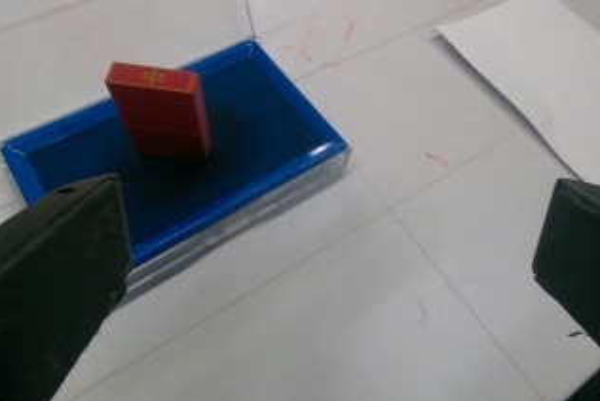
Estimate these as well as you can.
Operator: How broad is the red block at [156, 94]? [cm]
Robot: 3.3 cm
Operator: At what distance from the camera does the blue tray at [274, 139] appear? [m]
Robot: 0.194 m
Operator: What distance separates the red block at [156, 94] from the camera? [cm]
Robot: 15.2 cm
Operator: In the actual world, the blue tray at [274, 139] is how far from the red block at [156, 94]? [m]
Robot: 0.059 m
